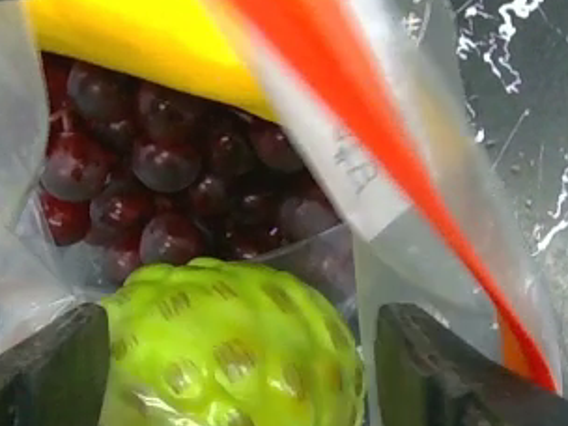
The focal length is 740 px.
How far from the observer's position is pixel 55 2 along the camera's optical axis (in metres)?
0.16

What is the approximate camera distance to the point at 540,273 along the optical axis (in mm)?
227

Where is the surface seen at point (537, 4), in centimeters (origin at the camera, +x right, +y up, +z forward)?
(8.2, 6.8, 24.0)

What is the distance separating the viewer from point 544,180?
0.757ft

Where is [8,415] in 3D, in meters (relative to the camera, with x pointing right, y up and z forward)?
(-0.035, -0.026, 0.091)

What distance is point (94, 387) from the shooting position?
0.13 metres

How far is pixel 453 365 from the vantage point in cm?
10.2

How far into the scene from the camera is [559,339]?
8.73 inches

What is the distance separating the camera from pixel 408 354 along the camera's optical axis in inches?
4.34

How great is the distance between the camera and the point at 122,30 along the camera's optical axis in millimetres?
157

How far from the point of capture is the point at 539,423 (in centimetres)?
8.1
